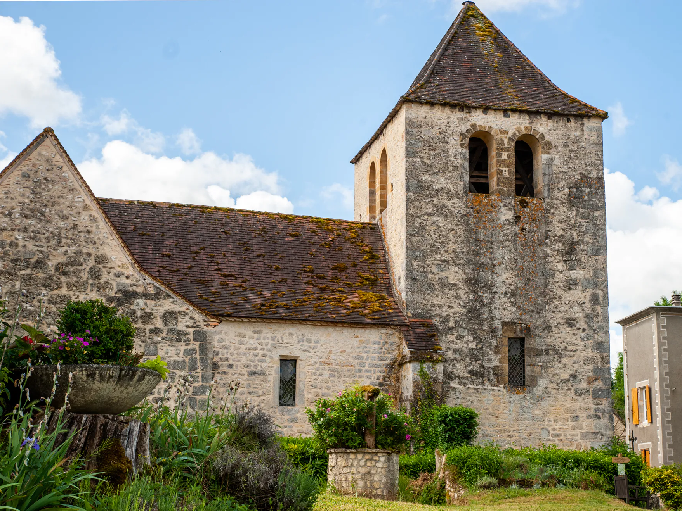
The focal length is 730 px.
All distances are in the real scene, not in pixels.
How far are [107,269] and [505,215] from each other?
9.44 meters

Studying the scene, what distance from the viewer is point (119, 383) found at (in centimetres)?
619

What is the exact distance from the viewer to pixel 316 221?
61.2 ft

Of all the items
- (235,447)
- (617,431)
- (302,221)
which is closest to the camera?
(235,447)

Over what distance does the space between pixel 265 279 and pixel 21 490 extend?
11.9 metres

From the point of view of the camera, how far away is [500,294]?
16853mm

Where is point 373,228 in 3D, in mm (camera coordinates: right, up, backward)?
(845, 710, -19066)

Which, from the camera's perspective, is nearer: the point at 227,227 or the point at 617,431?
the point at 227,227

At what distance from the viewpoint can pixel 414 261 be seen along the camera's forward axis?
16.6 meters

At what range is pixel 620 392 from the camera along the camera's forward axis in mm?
46370

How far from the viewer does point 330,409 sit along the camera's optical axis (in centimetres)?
1196

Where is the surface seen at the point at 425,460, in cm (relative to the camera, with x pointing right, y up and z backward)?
(161, -392, -1402)

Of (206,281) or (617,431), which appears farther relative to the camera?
(617,431)

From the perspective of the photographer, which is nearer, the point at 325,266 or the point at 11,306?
the point at 11,306

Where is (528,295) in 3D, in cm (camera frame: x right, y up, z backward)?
(434, -93, -1702)

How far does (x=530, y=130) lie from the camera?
17949 millimetres

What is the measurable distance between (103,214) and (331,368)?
19.1 ft

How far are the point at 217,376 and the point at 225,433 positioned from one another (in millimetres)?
7066

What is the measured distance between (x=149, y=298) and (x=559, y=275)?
966 cm

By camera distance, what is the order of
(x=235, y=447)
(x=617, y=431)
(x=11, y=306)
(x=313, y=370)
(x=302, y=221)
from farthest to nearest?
(x=617, y=431), (x=302, y=221), (x=313, y=370), (x=11, y=306), (x=235, y=447)

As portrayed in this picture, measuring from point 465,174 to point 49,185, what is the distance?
30.9 feet

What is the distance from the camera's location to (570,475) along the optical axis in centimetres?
1391

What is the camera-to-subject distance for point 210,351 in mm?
13239
